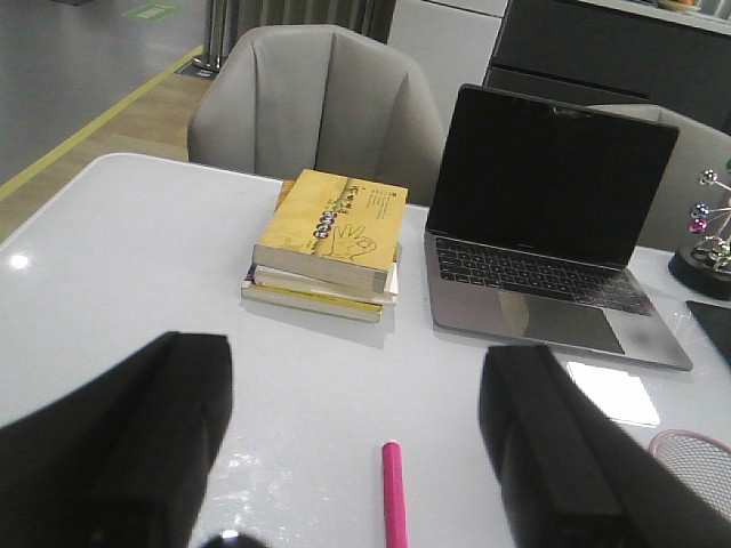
How far does the spot at pixel (x=444, y=284) lie from the point of view of this shot in centimetres? Answer in a sentence.
The camera depth at the spot at pixel (x=444, y=284) is 68.8 cm.

Checking: how far is the spot at pixel (x=298, y=185) from my camera right now in centimetres? Answer in a sentence.
The camera sees the spot at pixel (x=298, y=185) at a depth of 71.8 cm.

Tell me the distance from the viewpoint to the spot at pixel (x=214, y=529). Measure in centimetres. Answer in a sentence.
Relative to the camera, the spot at pixel (x=214, y=529) sits at a depth of 39.1 cm.

Estimate, in the real 3D scene, the distance from the spot at pixel (x=298, y=185) to the spot at pixel (x=444, y=284). Measure in centimetres. Answer in a sentence.
A string stretched from the spot at pixel (x=298, y=185) to the spot at pixel (x=444, y=284) would measure 22.4 cm.

i need the depth for the spot at pixel (x=291, y=134)
Measure in centimetres. Answer in a sentence.
The camera sees the spot at pixel (x=291, y=134) at a depth of 110.0 cm.

Next, the distance between the spot at pixel (x=564, y=462) and the spot at pixel (x=375, y=263). Measure in centimetres. Answer in a sentence.
The direct distance between the spot at pixel (x=564, y=462) and the spot at pixel (x=375, y=263) works out to 51.2 cm.

depth from camera for the spot at pixel (x=564, y=462)
Measure in centimetres. Answer in a sentence.
The spot at pixel (x=564, y=462) appears at a camera distance of 7.6 cm.

How much distance lies between the spot at pixel (x=214, y=529) and the spot at pixel (x=632, y=394), point to point in centimetres? Answer in a sentence.
The direct distance between the spot at pixel (x=214, y=529) and the spot at pixel (x=632, y=394) works out to 43.9 cm.

